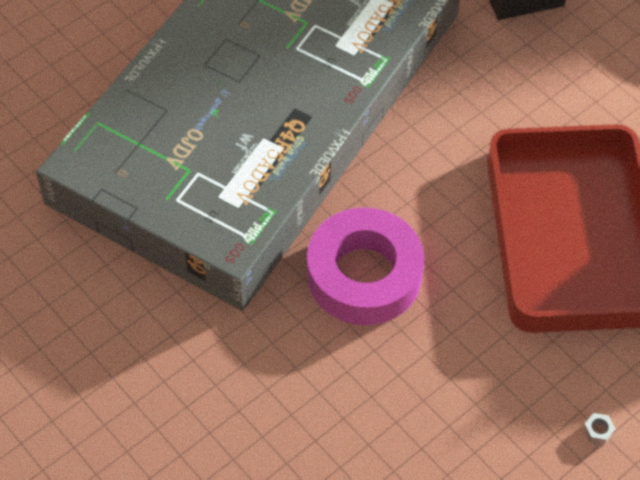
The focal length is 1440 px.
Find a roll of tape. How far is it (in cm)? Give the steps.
Pixel: (358, 295)
Endpoints: (365, 208), (365, 324)
Span in pixels = 324 − 208 = 116 px
Physical span ≈ 6.2 cm
Depth = focal length × physical span ÷ span in pixels = 1440 × 6.2 ÷ 116 = 77.0 cm
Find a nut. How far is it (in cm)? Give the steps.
Pixel: (604, 423)
Endpoints: (589, 441), (608, 417)
Span in pixels = √((608 − 589)² + (441 − 417)²) = 31 px
Physical span ≈ 1.6 cm
Depth = focal length × physical span ÷ span in pixels = 1440 × 1.6 ÷ 31 = 74.3 cm
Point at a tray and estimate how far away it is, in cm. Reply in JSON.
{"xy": [568, 225], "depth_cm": 77.3}
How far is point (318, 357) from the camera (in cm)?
73.2
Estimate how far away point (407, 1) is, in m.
0.816
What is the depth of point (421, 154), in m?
0.800
